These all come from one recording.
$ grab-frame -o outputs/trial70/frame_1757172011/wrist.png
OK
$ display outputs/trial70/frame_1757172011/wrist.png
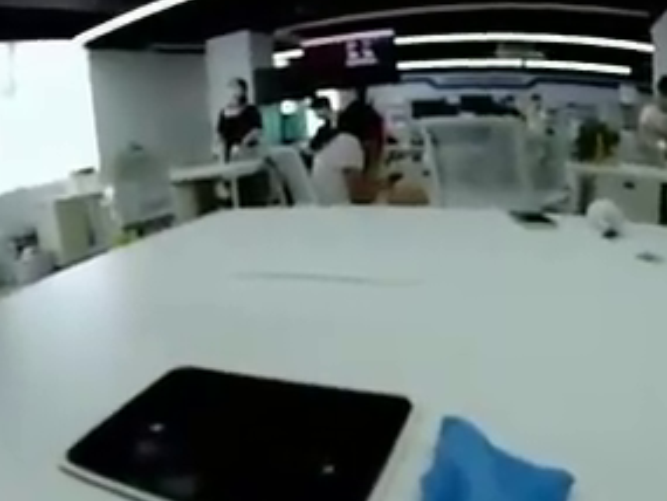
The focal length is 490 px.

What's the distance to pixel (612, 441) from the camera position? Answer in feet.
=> About 1 foot.
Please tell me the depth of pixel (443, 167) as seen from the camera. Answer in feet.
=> About 7 feet.
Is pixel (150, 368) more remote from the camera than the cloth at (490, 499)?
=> Yes.
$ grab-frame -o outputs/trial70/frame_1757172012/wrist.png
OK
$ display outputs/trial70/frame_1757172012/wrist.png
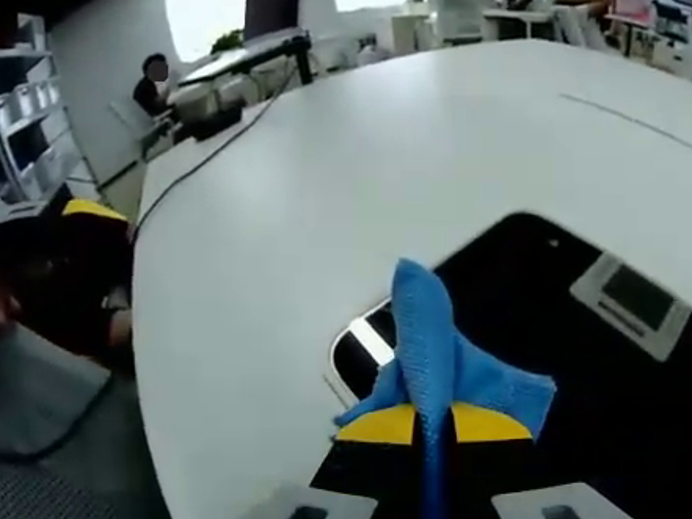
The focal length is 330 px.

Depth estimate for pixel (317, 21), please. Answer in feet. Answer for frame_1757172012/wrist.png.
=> About 13 feet.
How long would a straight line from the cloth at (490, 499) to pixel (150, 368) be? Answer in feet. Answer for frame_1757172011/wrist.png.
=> About 1 foot.
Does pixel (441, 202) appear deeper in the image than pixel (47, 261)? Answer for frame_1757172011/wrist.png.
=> No.
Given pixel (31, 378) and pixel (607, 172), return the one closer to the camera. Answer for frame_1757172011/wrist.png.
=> Pixel (31, 378).
